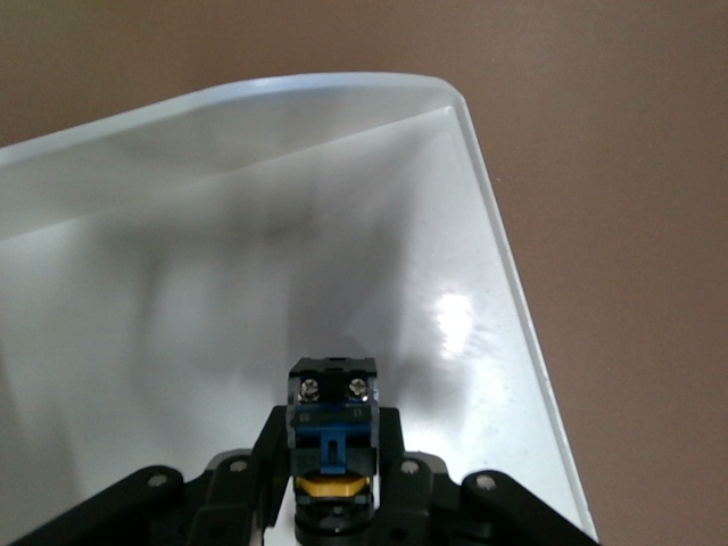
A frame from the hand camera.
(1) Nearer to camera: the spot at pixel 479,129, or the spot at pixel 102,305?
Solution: the spot at pixel 102,305
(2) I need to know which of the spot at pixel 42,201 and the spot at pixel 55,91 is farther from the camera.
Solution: the spot at pixel 55,91
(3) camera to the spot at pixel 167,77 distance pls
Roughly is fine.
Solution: 32 centimeters
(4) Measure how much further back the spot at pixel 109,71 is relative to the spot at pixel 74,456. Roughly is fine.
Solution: 14 centimeters
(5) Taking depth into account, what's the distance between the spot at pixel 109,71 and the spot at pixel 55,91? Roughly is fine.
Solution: 4 centimeters
